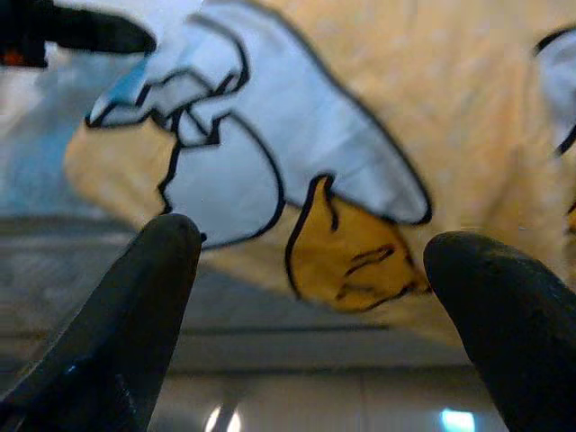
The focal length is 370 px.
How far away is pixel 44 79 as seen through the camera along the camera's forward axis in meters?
0.33

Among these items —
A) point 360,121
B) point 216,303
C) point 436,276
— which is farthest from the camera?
point 216,303

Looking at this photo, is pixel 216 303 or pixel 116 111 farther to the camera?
pixel 216 303

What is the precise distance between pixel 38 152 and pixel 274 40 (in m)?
0.22

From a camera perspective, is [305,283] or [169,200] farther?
[305,283]

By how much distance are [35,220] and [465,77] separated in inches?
15.02

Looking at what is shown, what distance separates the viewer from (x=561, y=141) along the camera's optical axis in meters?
0.28

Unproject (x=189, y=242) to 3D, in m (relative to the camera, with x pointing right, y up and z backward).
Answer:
(-0.025, -0.008, -0.094)

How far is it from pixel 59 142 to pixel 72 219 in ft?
0.23

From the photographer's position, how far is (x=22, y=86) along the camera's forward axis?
0.32 m

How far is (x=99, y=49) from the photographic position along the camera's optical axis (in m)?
0.28

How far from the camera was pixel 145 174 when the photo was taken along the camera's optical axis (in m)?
0.29

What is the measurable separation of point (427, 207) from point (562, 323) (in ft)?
0.79

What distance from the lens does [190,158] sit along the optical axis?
0.950 ft

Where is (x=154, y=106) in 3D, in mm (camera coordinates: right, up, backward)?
(-106, 84, -287)

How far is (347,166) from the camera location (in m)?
0.29

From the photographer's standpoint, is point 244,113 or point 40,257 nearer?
point 244,113

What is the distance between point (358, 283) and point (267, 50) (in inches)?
9.19

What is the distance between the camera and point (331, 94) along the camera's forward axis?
0.916 feet

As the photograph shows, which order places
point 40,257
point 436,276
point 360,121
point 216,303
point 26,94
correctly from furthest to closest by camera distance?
point 216,303 > point 40,257 > point 26,94 > point 360,121 > point 436,276

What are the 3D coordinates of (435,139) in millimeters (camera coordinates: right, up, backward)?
(109, 54, -269)

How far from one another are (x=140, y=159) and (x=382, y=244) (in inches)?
8.54

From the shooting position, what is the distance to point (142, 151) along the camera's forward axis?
28.8 cm
